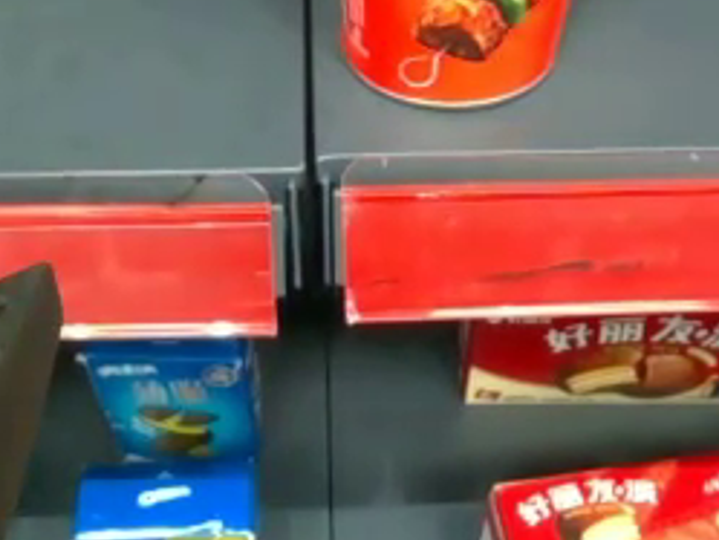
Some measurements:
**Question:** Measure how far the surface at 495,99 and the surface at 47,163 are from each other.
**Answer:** Approximately 13.4 cm.

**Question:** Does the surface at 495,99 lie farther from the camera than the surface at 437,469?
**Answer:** No.

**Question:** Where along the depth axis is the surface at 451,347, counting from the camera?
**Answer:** Approximately 71.7 cm.

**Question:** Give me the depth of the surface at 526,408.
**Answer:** Approximately 68.6 cm.

